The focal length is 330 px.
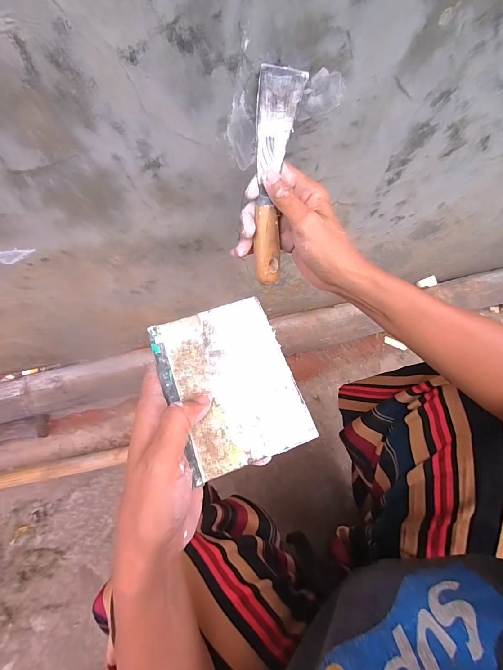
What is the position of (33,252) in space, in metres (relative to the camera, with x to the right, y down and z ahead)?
(-0.222, -0.084, 0.334)

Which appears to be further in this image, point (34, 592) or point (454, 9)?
point (34, 592)

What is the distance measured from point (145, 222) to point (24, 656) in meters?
0.669

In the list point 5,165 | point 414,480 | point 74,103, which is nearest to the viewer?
point 74,103

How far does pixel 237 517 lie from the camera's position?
1.297 ft

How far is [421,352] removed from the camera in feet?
1.044

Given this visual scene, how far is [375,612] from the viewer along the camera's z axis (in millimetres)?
243

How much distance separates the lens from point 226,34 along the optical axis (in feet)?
0.686

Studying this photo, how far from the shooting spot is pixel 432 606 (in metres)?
0.208

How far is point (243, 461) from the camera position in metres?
0.210

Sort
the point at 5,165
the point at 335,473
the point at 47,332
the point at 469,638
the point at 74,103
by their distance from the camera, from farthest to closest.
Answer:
the point at 335,473 > the point at 47,332 > the point at 5,165 > the point at 74,103 > the point at 469,638

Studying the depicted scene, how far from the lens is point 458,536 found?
14.57 inches

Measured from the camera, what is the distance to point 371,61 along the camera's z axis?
25.0cm

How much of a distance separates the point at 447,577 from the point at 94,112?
1.314ft

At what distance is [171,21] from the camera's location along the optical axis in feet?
0.641

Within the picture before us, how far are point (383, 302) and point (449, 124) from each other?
20.1 centimetres

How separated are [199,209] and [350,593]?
15.12 inches

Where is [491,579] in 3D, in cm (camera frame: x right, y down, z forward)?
(15.3, 15.6, 20.9)

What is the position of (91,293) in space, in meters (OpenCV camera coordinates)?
(-0.209, -0.054, 0.428)

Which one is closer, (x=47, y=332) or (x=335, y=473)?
(x=47, y=332)

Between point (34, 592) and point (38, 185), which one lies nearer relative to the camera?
point (38, 185)

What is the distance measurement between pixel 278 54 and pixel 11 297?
376 mm

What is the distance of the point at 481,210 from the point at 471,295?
10.58 inches
